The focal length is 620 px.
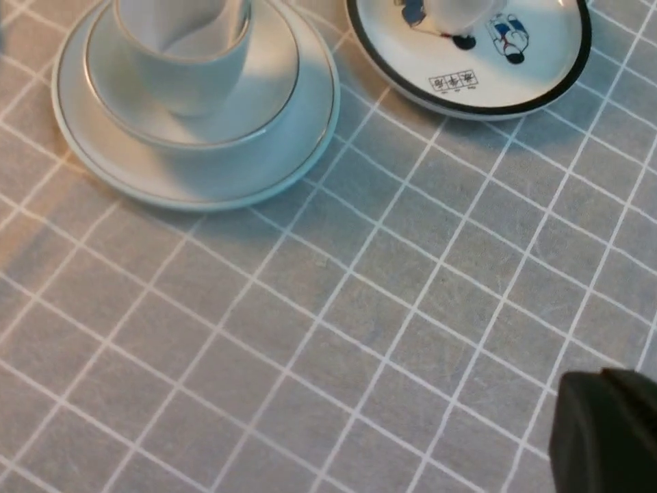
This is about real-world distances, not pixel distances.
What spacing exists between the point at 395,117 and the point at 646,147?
0.196 m

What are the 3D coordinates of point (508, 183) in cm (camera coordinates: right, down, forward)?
(12.9, -4.5, 43.9)

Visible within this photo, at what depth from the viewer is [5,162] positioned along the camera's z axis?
0.405 meters

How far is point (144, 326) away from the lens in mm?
377

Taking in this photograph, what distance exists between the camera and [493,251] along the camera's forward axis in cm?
41.7

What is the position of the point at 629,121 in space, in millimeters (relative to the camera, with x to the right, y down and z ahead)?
(234, -97, 470)

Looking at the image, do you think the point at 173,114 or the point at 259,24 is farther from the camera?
the point at 259,24

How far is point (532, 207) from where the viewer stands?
1.422 feet

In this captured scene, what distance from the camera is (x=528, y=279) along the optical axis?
412 millimetres

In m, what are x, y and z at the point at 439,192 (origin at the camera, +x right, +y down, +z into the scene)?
(0.078, -0.038, 0.430)

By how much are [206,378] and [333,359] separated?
76 mm

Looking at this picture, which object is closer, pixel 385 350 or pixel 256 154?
pixel 385 350

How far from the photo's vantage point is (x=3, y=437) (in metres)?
0.348

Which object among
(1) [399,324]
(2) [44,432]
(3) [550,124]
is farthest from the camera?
(3) [550,124]

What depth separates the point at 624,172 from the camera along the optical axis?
1.483ft

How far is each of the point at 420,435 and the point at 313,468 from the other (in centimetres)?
6.6

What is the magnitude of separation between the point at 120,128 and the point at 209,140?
5.1 centimetres

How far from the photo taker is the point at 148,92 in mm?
390

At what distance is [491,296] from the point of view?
15.97 inches

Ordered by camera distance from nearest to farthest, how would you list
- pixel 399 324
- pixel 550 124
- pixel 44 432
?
1. pixel 44 432
2. pixel 399 324
3. pixel 550 124

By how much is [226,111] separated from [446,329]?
197mm

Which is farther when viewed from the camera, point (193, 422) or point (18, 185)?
point (18, 185)
